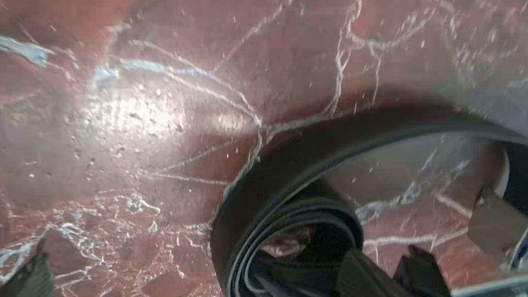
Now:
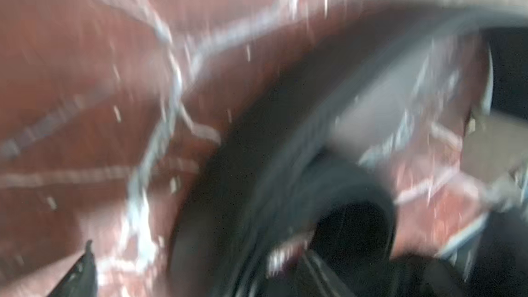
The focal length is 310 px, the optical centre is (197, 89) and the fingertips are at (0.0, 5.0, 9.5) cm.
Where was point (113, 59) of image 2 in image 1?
[232, 132]
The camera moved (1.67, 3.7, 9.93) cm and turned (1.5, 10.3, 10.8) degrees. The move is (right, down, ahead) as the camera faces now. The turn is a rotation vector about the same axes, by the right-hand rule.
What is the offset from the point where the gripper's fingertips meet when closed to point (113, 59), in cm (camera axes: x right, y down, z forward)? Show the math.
In image 1: (232, 132)
Lens distortion: small
Corrected for the turn = (232, 132) rotated by (-1.5, -10.3, -10.8) degrees = (185, 138)
Shift in y = 138 - 59 = 79 px
Pixels from centre = 138 - 89 = 49 px
Depth = (focal length · move down - pixels from centre · move ahead) / shift = (310 · 3.7 - 49 · 9.93) / 79 = (1147 - 486.57) / 79 = 660.43 / 79 = 8.4 cm
Right of the camera = (x - centre x) · depth / focal length = (113 - 197) · 8.4 / 310 = -2.3 cm
Down from the camera = (y - centre y) · depth / focal length = (59 - 89) · 8.4 / 310 = -0.8 cm
Offset = (right, down, depth) - fingertips = (-2.3, -0.8, 8.4) - (0.0, 5.0, 9.5) = (-2.3, -5.8, -1.1) cm
Between the fingers? no
